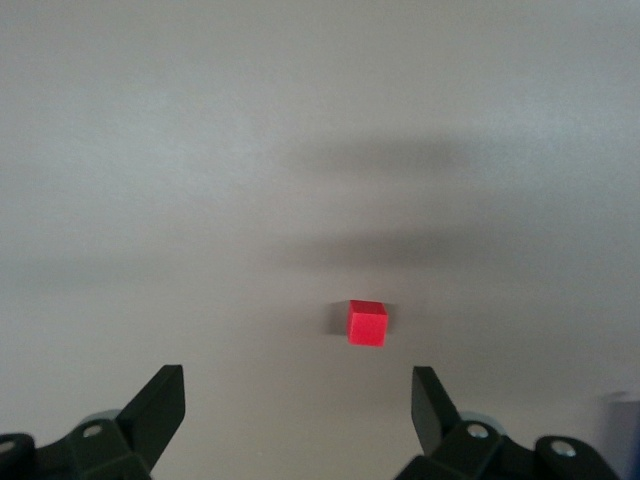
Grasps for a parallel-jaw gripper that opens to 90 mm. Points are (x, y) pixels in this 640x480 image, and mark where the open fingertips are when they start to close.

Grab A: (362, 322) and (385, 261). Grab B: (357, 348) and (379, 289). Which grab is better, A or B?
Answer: B

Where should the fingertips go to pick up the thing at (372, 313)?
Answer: [[338, 316], [392, 320]]

